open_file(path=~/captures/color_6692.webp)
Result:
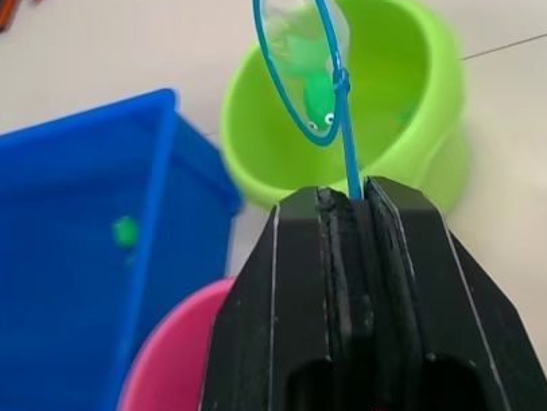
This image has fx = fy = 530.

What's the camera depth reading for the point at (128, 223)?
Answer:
387 mm from the camera.
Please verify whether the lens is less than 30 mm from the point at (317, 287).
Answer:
No
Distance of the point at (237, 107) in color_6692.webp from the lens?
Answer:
The depth is 274 mm.
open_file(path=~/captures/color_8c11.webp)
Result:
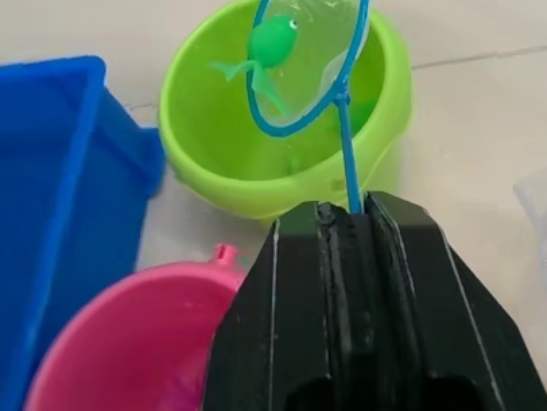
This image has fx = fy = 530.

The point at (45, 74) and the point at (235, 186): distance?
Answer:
About 149 mm.
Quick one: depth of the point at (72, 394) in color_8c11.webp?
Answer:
It's 219 mm away.
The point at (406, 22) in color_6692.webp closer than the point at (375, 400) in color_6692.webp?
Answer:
No
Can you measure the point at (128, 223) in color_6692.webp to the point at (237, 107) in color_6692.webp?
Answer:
I'd say 154 mm.
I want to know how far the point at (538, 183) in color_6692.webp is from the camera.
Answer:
Somewhere near 259 mm.
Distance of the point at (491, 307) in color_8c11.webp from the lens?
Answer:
Roughly 62 mm.
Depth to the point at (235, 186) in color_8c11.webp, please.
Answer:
Roughly 233 mm.
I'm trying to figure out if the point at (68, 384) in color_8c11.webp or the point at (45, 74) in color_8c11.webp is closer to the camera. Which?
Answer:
The point at (68, 384) in color_8c11.webp, by the look of it.
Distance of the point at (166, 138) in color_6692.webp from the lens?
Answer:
303 mm from the camera.
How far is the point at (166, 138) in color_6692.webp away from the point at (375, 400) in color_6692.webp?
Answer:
Approximately 258 mm.
